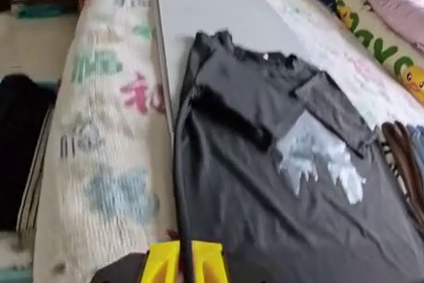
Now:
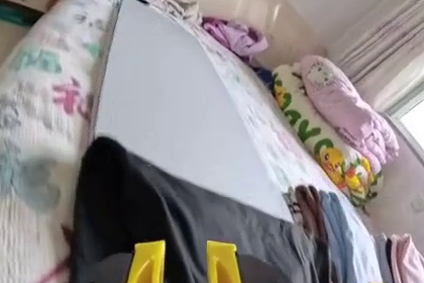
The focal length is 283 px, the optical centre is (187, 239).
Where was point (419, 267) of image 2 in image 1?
out of view
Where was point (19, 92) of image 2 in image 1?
[91, 107]
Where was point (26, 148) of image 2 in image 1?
[117, 164]
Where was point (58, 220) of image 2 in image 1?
[162, 227]
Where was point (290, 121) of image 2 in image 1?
[363, 43]
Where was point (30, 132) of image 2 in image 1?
[115, 147]
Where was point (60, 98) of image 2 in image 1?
[131, 99]
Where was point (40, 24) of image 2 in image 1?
[83, 20]
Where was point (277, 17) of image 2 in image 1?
out of view
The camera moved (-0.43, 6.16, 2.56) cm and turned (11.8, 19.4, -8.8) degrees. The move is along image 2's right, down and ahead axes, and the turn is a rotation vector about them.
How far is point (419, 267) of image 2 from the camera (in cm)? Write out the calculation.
Match in image 1: out of view, so can't triangulate
Estimated depth: about 97.0 cm
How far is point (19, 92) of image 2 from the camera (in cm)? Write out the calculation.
Match in image 1: (91, 107)
Lens distortion: too large to triangulate
Estimated depth: about 35.8 cm
